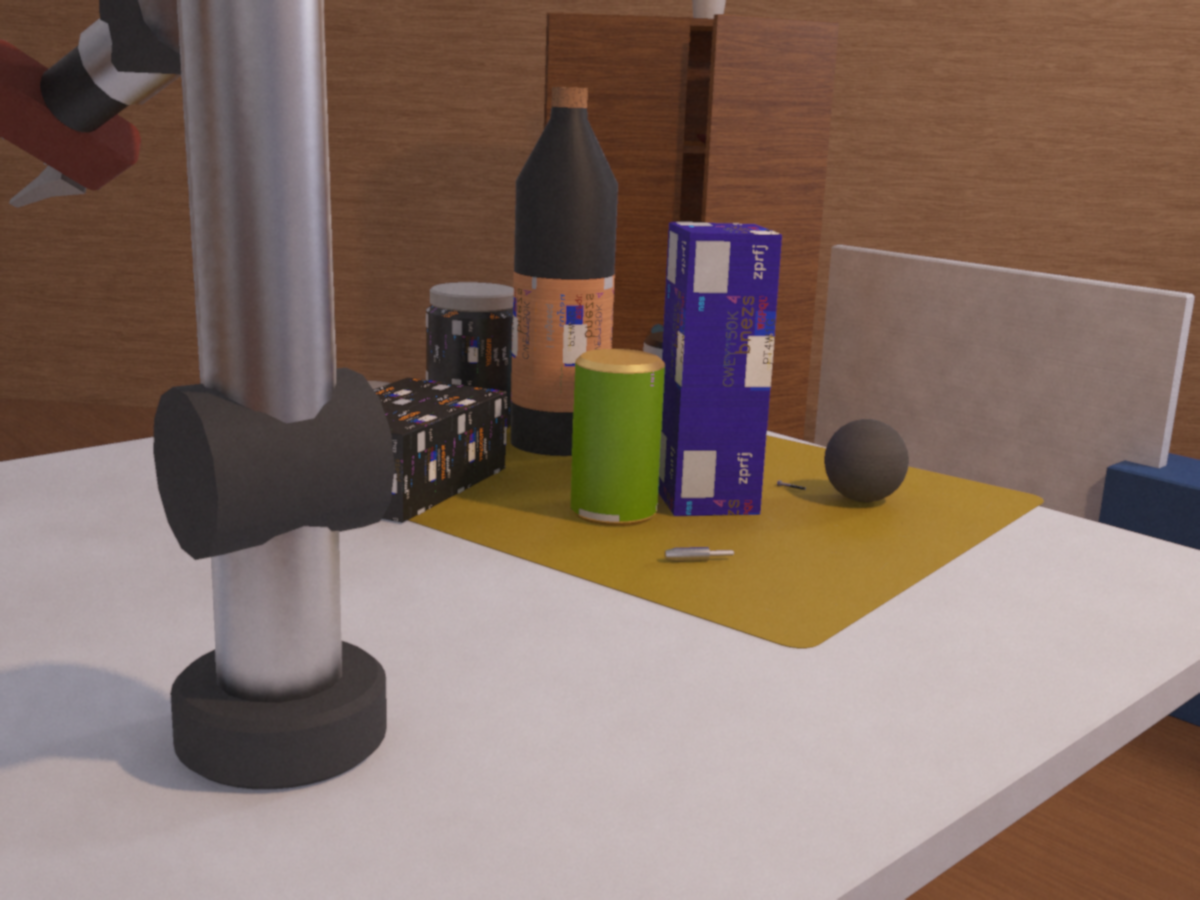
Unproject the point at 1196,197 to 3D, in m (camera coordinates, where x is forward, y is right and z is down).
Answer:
(3.670, 1.714, -0.726)

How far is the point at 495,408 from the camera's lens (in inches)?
41.06

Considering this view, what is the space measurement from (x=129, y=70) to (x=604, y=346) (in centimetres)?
44.9

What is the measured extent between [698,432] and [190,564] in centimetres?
37.4

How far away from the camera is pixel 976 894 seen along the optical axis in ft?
5.891

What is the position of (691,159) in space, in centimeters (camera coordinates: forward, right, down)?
(272.7, 19.5, -62.0)

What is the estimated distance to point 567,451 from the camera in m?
1.119

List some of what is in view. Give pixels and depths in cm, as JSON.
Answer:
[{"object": "plug", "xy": [693, 554], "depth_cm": 87.8}, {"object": "box", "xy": [717, 366], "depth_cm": 94.6}]

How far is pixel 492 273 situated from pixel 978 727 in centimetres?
338.8

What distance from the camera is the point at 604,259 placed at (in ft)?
3.573

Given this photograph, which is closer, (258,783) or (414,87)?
(258,783)

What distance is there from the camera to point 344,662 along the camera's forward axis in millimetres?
634

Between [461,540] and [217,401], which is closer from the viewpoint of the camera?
[217,401]

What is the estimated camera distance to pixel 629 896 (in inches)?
20.38

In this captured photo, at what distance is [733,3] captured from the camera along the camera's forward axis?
12.004 feet

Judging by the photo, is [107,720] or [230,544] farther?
[107,720]

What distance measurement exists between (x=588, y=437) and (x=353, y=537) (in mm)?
183

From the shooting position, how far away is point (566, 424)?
43.78 inches
